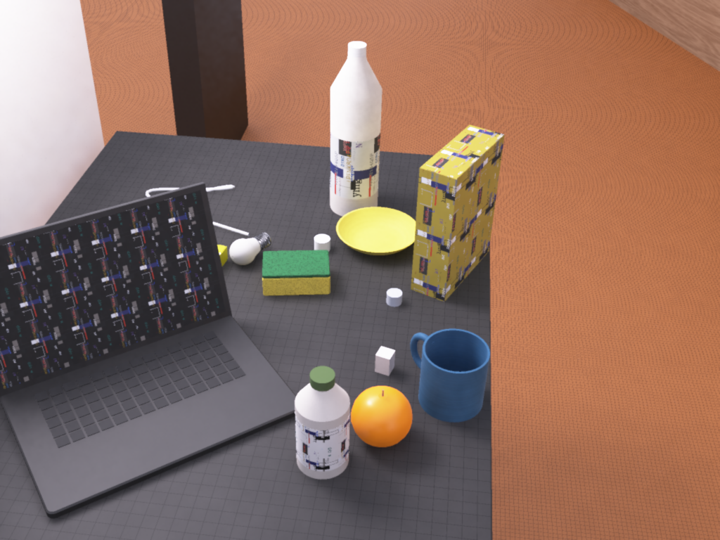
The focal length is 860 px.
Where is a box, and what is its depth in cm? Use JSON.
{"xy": [455, 211], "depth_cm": 127.6}
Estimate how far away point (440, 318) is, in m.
1.335
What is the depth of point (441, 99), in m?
4.024
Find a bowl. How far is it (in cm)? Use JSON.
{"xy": [377, 230], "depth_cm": 152.4}
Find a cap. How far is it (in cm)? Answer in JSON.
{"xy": [394, 297], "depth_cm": 134.5}
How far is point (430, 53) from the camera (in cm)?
448.4
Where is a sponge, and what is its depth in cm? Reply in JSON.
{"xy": [296, 273], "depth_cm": 135.3}
